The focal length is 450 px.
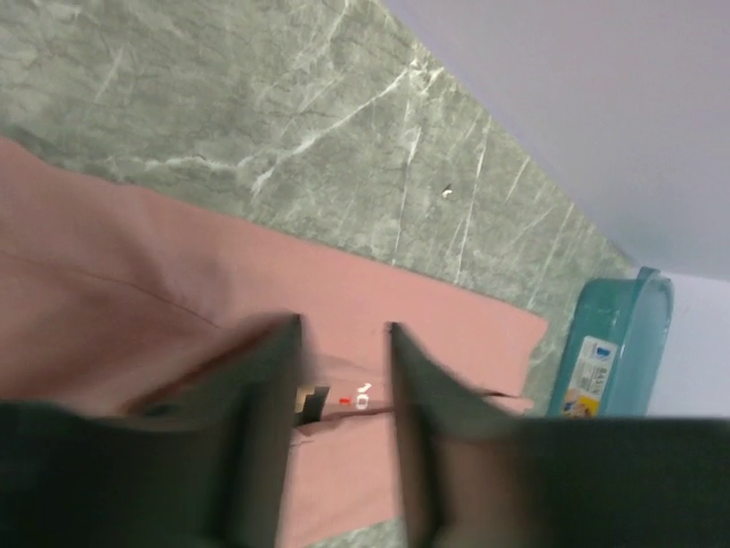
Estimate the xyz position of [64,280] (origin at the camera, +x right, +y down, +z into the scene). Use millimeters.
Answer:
(-137, 2, 203)

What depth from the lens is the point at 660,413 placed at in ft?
2.54

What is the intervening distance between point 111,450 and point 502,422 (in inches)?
2.18

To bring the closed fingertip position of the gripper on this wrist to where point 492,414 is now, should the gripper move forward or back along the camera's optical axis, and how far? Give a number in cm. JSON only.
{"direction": "back", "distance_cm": 7.2}

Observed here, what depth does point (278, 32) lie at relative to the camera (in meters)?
0.27

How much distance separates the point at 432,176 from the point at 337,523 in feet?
1.02

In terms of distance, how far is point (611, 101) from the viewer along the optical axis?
0.35 metres

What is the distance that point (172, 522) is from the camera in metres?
0.06

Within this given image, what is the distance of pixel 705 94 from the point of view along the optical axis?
306mm

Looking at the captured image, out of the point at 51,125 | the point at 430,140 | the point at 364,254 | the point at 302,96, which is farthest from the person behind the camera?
the point at 430,140

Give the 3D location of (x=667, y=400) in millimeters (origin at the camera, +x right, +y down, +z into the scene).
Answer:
(533, 215, 772)

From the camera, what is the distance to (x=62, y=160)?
204 mm

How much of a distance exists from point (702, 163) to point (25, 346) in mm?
519

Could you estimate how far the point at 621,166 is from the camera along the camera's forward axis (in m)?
0.46

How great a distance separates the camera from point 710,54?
0.27m

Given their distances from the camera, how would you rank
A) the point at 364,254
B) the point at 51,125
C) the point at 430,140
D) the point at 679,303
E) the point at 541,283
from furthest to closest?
the point at 679,303 → the point at 541,283 → the point at 430,140 → the point at 364,254 → the point at 51,125

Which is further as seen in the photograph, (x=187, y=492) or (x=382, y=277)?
(x=382, y=277)

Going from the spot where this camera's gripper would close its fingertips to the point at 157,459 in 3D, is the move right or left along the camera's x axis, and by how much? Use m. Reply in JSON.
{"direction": "left", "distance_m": 0.019}

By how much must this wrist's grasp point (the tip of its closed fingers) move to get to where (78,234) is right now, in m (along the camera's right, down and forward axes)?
(-0.123, -0.037, 0.051)

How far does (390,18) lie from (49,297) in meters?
0.28

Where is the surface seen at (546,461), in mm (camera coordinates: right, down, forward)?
(16, 16, 39)

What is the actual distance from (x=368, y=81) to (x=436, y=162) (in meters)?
0.10

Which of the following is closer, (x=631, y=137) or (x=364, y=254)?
(x=364, y=254)

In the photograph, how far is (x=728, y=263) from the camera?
0.65m

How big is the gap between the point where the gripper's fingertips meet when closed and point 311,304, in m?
0.17

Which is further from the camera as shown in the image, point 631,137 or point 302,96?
point 631,137

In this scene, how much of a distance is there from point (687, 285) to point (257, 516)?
0.92m
